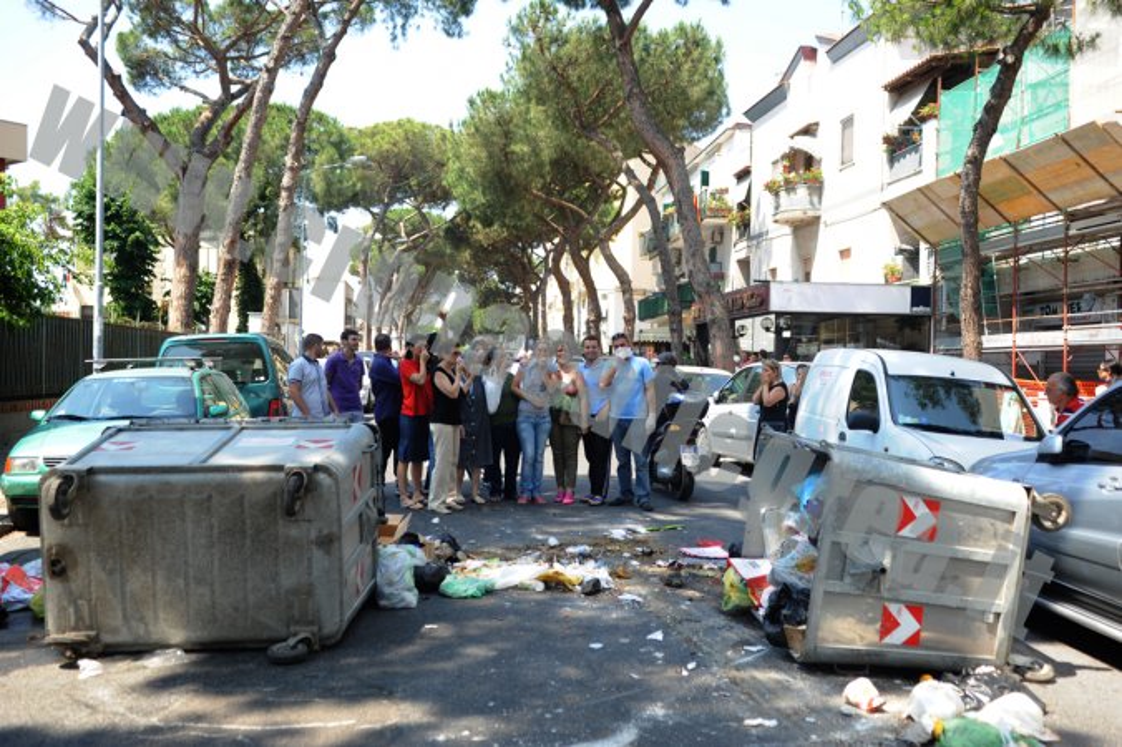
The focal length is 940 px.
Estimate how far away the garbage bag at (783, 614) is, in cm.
512.5
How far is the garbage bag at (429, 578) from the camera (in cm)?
628.5
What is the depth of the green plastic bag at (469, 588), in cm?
625.0
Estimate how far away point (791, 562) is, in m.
5.324
